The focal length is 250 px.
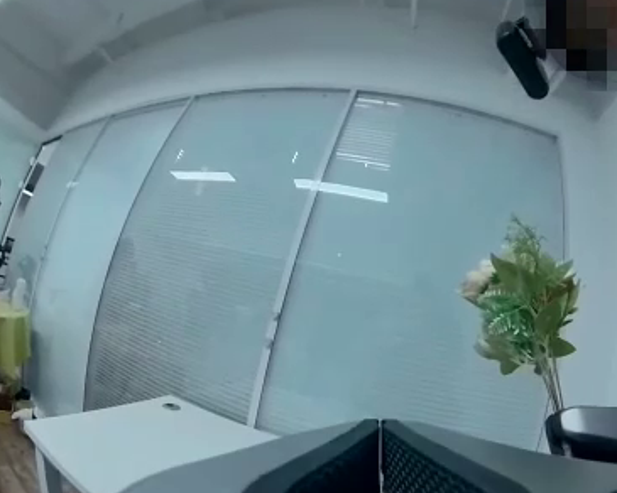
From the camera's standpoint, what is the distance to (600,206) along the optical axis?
2.312ft

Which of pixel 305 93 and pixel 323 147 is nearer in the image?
pixel 323 147

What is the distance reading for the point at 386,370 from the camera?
0.745 m

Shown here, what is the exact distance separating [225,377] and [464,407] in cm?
87.3

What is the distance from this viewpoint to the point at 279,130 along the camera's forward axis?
49.90 inches

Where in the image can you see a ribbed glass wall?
(261,291)

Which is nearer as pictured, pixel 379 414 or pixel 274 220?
pixel 379 414

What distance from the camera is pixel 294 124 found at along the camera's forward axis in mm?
1260

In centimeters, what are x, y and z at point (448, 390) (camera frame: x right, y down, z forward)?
(44.6, 47.1, 65.8)

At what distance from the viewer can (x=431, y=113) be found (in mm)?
1097

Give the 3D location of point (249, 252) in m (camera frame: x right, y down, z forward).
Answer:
(-0.236, 0.021, 1.051)

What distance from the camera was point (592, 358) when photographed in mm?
511

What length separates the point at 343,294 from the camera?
0.883 m

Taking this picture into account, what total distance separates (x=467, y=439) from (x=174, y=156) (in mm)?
1681

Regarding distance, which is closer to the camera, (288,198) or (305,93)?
(288,198)

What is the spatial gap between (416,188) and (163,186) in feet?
4.122

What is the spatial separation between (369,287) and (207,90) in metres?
1.593

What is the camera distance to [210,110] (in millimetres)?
1496
